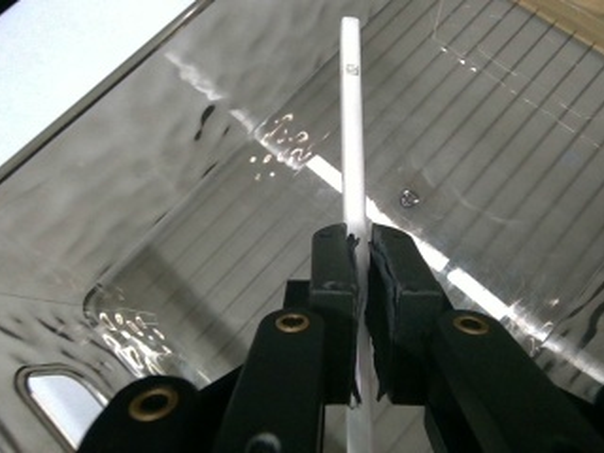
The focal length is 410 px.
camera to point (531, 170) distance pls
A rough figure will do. 172mm
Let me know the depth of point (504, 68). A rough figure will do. 186mm
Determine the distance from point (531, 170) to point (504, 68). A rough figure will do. 52mm
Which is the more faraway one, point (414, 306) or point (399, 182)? point (399, 182)
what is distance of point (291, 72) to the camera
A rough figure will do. 182mm
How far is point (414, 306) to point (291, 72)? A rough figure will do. 139mm
